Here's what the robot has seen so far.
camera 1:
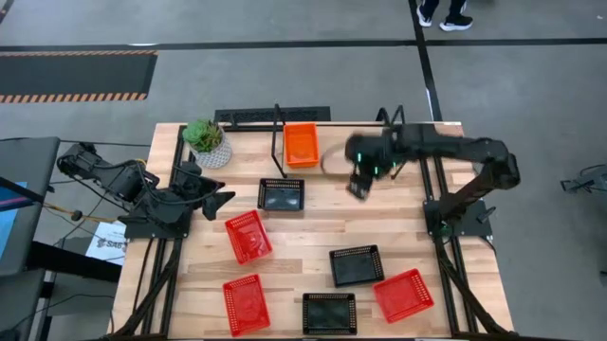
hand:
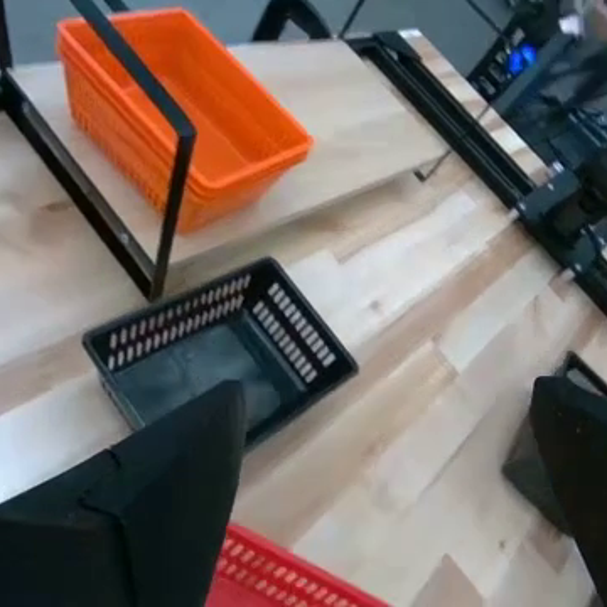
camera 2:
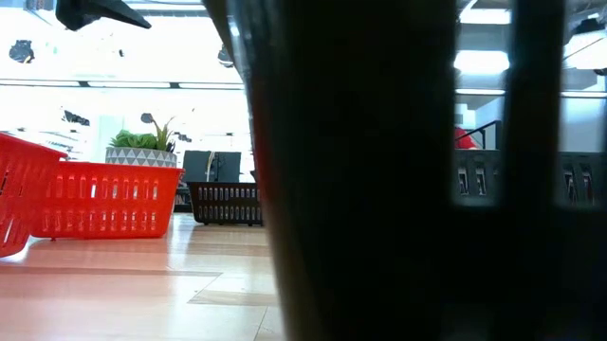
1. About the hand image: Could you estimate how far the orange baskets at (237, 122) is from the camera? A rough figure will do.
43 cm
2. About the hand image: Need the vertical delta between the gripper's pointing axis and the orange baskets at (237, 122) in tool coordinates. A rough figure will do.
up 5 cm
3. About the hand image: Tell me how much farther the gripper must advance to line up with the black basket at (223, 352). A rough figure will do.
28 cm
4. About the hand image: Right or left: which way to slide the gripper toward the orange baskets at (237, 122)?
left
